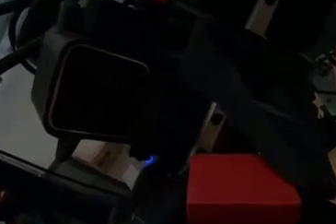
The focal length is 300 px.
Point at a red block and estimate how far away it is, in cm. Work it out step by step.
Position in the image: (241, 215)
Edge pixels: (188, 222), (297, 222)
Apparent size = 297 - 188 = 109 px
Actual size ≈ 3.0 cm
Depth = focal length * actual size / apparent size = 300 * 3.0 / 109 = 8.3 cm
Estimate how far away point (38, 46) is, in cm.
18.5
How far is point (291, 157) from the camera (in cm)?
8.8
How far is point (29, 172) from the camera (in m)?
0.491
